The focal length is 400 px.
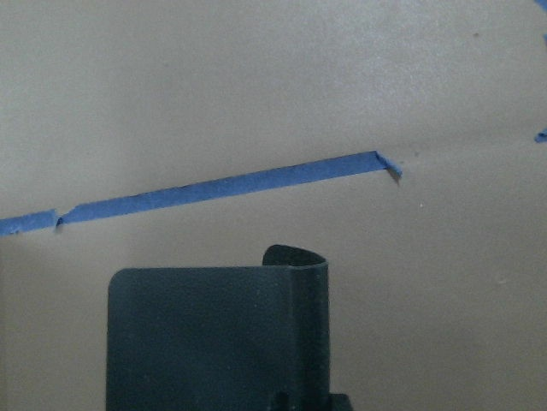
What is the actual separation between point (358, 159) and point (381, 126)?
0.020 meters

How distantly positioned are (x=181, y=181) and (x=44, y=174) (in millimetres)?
86

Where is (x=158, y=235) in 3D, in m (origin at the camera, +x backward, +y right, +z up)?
(-0.210, -0.062, -0.017)

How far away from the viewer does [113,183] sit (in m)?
0.219

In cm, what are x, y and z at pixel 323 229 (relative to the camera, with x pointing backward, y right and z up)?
(-19.4, 2.4, -1.3)

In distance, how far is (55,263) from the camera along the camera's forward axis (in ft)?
0.723

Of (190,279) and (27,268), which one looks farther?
(27,268)

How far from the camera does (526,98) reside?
0.183 m

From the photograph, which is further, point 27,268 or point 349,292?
point 27,268

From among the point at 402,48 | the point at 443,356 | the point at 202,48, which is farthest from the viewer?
the point at 202,48

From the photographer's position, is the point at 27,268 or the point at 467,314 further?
the point at 27,268

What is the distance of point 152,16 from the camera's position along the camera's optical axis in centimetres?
22.7

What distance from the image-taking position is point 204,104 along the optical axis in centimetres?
21.4

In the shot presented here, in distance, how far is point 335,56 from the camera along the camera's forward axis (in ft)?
0.667

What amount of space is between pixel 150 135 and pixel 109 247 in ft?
0.212

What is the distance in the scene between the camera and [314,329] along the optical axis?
17.4 cm

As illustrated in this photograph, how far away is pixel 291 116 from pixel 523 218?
0.388 ft

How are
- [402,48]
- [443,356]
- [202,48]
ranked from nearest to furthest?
[443,356], [402,48], [202,48]

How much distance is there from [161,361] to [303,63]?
168 mm

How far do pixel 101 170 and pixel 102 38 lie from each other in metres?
0.079

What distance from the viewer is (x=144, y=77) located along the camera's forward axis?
223 millimetres

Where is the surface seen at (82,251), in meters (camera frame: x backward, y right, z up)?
(-0.218, -0.106, -0.026)

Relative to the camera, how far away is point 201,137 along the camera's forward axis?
0.212 meters
